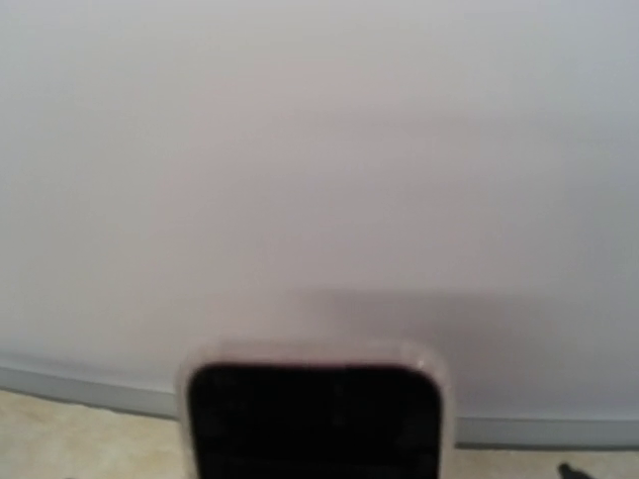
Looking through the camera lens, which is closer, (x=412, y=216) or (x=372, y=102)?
(x=372, y=102)

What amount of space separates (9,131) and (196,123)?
118mm

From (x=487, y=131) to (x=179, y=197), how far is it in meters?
0.159

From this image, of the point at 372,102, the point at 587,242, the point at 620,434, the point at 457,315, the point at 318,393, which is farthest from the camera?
the point at 620,434

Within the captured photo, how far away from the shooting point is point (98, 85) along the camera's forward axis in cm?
23.9

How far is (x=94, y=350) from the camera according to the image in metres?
0.360

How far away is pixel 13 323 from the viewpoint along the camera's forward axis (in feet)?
1.192

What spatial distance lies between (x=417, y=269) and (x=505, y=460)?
143mm

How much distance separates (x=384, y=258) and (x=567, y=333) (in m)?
0.119

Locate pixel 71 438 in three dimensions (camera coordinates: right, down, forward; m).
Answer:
(-0.176, 0.141, 0.330)

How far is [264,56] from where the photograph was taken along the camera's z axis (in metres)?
0.219

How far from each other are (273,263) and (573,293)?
16.6 centimetres

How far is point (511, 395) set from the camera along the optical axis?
31.7cm

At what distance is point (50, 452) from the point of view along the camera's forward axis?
12.62 inches

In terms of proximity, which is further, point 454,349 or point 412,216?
point 454,349

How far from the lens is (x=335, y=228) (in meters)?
0.265

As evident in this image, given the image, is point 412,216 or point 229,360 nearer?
point 229,360

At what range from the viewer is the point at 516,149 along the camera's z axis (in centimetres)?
22.5

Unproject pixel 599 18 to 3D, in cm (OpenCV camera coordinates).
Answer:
(11.5, -9.0, 18.6)

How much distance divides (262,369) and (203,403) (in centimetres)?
2.0

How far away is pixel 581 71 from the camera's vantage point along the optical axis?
20.0 cm

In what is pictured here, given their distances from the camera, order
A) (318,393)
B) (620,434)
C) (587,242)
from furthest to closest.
(620,434)
(587,242)
(318,393)

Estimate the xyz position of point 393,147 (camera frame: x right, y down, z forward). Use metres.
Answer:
(0.034, -0.043, 0.234)
